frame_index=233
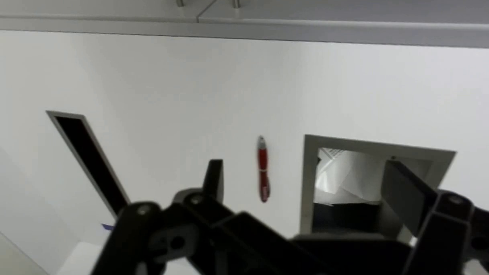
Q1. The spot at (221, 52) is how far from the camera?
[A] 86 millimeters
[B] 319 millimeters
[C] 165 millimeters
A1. B

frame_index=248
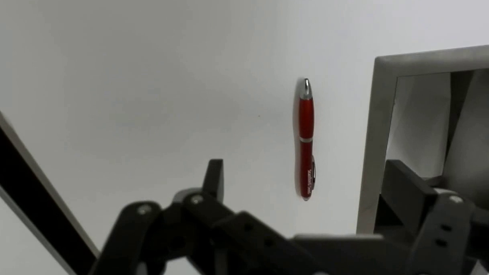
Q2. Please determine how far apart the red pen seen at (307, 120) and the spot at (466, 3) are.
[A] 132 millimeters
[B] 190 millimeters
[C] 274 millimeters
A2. A

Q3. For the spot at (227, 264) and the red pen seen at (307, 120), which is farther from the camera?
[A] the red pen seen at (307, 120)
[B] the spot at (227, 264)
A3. A

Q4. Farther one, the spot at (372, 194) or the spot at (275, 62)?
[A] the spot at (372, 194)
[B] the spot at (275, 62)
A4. A

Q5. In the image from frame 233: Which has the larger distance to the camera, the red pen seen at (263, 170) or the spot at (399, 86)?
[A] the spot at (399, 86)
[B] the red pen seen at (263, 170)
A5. B

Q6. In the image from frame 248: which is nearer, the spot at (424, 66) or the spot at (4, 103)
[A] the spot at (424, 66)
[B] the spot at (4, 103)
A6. A

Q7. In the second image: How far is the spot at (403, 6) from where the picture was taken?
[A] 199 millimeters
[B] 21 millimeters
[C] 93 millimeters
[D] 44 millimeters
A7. A

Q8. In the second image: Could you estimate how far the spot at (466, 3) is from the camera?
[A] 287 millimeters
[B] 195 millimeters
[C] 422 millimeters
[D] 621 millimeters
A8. B

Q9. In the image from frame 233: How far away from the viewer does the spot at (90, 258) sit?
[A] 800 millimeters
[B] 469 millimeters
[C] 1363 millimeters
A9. A

